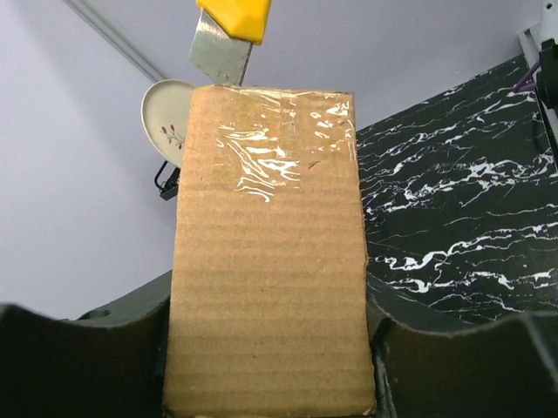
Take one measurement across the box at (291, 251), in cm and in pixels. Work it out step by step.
True size ≈ 4.9 cm
Endpoints: (174, 251), (365, 251)
Size in pixels = 365 - 174 = 191 px
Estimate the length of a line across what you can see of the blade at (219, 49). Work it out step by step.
True size ≈ 1.8 cm
Endpoints: (193, 42), (249, 58)
Size in pixels = sqrt((249 - 193)^2 + (58 - 42)^2) = 58 px
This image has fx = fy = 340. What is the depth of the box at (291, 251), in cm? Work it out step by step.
Depth = focal length * true size / size in pixels = 340 * 4.9 / 191 = 8.7 cm
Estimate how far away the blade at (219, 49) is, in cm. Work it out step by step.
Depth = focal length * true size / size in pixels = 340 * 1.8 / 58 = 10.6 cm
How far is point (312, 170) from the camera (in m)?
0.096
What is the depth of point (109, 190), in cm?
72.8
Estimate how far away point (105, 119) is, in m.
0.762
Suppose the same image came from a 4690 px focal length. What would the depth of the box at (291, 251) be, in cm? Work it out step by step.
Depth = focal length * true size / size in pixels = 4690 * 4.9 / 191 = 120.3 cm
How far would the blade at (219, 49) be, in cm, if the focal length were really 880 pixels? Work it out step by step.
Depth = focal length * true size / size in pixels = 880 * 1.8 / 58 = 27.3 cm
